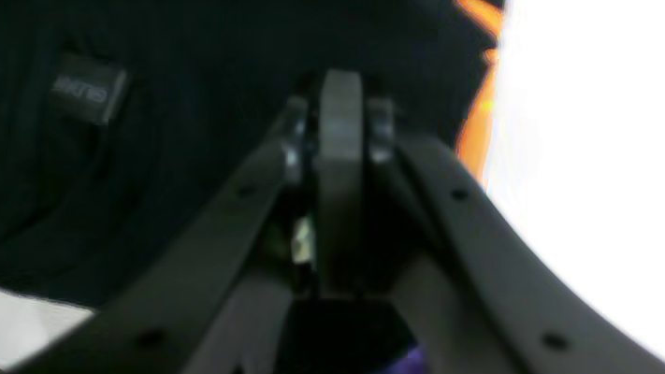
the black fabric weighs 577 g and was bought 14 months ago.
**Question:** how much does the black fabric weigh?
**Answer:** 577 g

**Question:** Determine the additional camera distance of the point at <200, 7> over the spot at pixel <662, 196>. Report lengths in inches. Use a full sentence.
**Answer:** Subtracting the depth of the spot at pixel <662, 196> from that of the point at <200, 7> gives 1.7 in.

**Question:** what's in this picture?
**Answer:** a blurry close-up from a gripper's camera shows its dark jaws over a piece of black fabric with a small label on it, with bits of orange and purple showing nearby on a pale surface.

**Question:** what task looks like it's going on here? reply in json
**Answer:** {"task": "handling a piece of dark fabric with a gripper, possibly to pick it up or arrange it"}

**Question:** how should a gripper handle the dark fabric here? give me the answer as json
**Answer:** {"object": "dark fabric", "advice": "pinch a fold or edge gently, lift slowly, and avoid pulling hard so it doesn't stretch or snag"}

